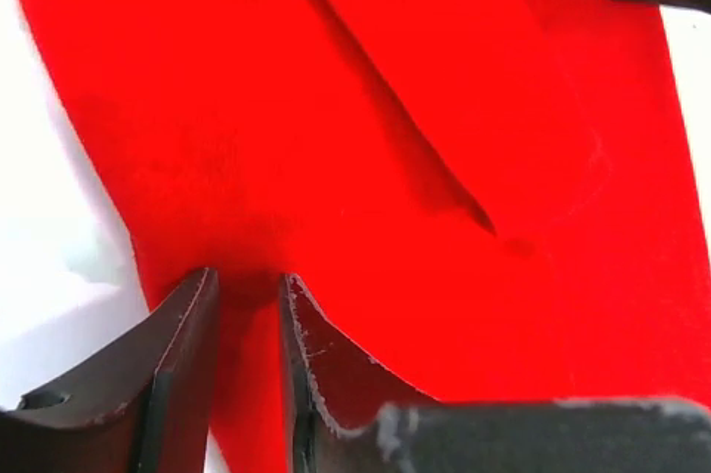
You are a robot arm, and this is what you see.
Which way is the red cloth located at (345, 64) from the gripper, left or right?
right
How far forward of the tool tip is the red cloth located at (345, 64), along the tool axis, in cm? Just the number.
5.2
